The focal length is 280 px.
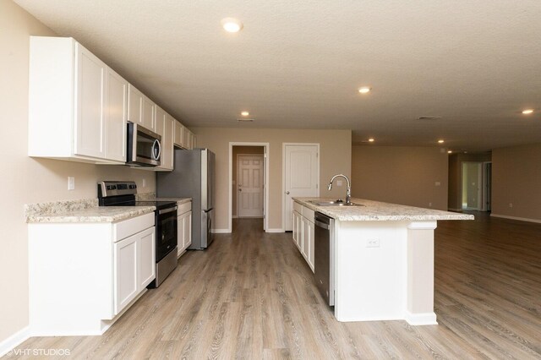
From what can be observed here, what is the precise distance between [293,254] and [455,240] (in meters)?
3.27

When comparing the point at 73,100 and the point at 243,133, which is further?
the point at 243,133

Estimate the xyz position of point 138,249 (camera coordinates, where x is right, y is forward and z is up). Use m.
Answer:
(-1.20, 2.51, -0.63)

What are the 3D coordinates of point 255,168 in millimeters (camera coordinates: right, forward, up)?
(-469, 8789, 361)

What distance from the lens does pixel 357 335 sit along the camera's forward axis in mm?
2086

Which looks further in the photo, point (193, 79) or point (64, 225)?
point (193, 79)

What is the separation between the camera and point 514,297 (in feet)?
8.90

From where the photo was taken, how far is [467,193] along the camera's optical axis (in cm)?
1169

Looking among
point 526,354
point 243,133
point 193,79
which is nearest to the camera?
point 526,354

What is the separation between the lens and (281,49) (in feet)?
8.13

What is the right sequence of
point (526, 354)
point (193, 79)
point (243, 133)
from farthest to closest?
point (243, 133) > point (193, 79) > point (526, 354)

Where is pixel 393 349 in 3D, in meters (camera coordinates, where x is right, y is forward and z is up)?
(0.85, 1.91, -1.17)

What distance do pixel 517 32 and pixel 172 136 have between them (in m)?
4.05

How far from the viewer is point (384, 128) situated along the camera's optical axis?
238 inches

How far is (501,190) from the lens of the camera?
29.3ft

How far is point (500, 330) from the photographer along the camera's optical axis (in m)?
2.14

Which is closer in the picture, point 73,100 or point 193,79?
point 73,100

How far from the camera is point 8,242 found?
6.04 feet

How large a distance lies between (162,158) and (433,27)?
333 centimetres

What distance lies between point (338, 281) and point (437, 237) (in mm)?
4178

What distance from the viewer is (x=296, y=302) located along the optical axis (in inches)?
103

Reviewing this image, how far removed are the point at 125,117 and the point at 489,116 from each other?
5638 mm

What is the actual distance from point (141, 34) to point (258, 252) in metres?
3.33
